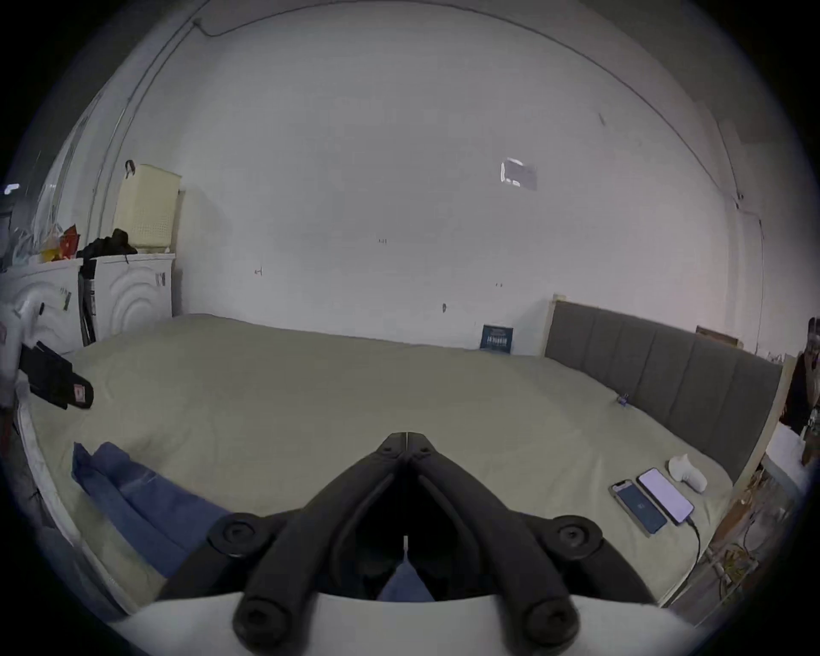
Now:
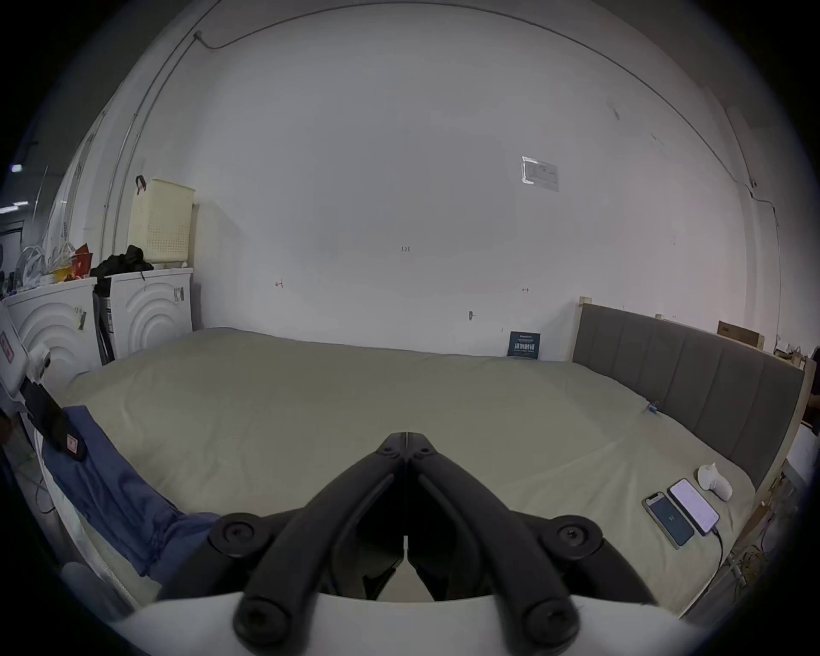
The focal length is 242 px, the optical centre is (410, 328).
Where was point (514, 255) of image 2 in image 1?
[490, 251]
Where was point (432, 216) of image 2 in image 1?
[411, 210]
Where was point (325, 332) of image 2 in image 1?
[302, 320]
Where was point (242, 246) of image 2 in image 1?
[225, 233]
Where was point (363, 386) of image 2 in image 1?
[334, 370]
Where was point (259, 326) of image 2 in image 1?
[238, 313]
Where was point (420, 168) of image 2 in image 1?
[402, 164]
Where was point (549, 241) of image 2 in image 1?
[525, 240]
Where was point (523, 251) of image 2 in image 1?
[499, 248]
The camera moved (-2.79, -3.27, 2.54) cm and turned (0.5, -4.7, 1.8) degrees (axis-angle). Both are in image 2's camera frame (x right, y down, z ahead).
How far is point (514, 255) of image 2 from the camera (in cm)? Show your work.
Match in image 1: (490, 251)
Lens distortion: too large to triangulate
Estimated depth ≈ 106.9 cm
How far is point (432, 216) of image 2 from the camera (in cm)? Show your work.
Match in image 1: (411, 210)
Lens distortion: too large to triangulate
Estimated depth ≈ 104.3 cm
